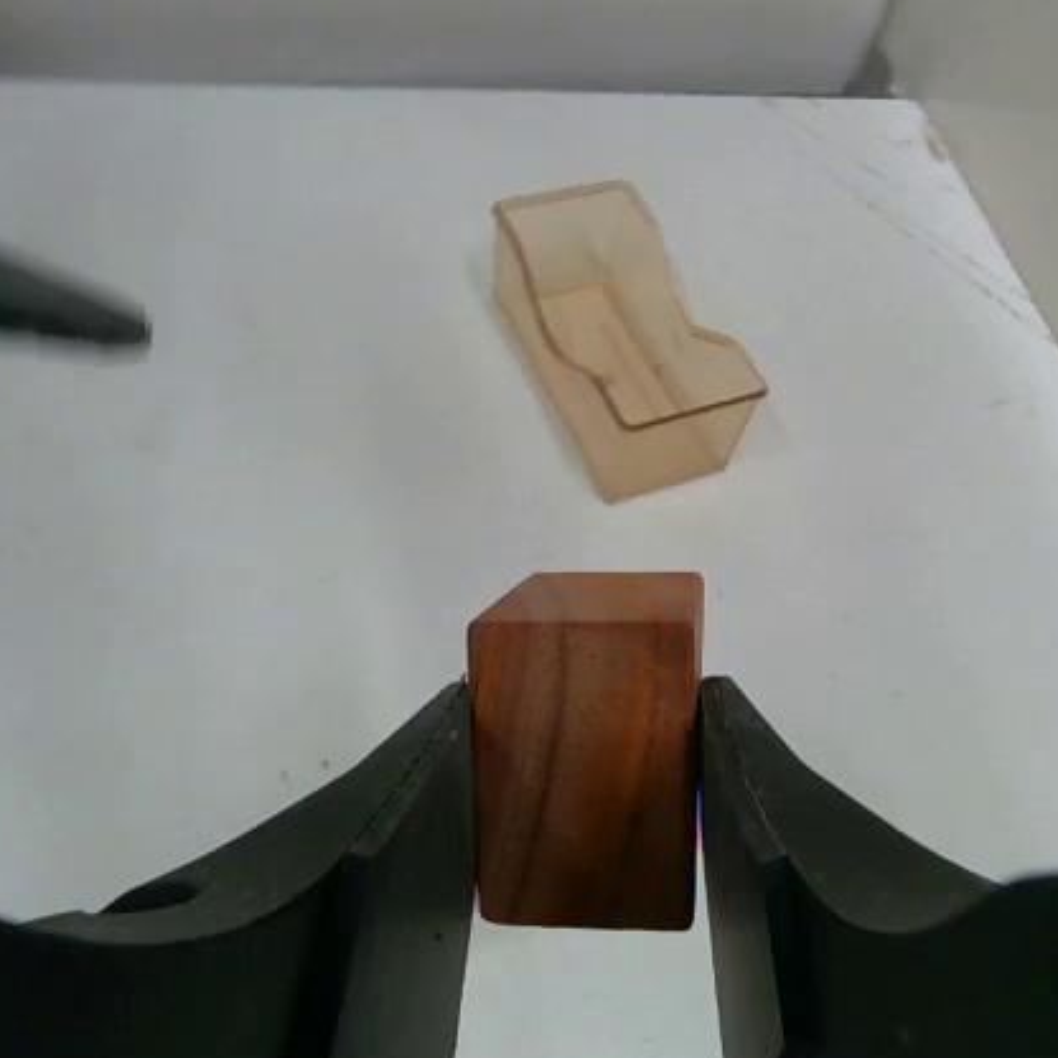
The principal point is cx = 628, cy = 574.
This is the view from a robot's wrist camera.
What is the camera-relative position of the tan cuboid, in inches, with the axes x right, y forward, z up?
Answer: (0.6, 21.7, 3.9)
